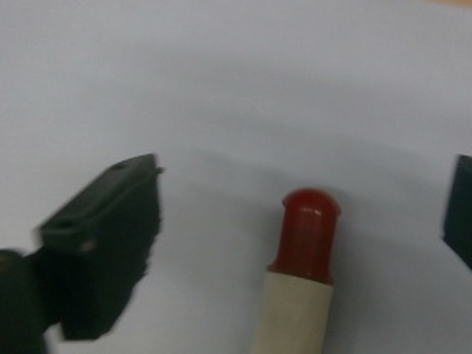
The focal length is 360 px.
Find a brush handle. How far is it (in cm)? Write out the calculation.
Location: (300, 287)
Endpoints: (269, 268), (331, 280)
Apparent size = √((331 - 269)² + (280 - 268)²) = 63 px
Physical size ≈ 2.1 cm
Distance = focal length · physical size / apparent size = 360 · 2.1 / 63 = 12.0 cm
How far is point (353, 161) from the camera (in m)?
0.15
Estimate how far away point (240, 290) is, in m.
0.13
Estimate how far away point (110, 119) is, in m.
0.16
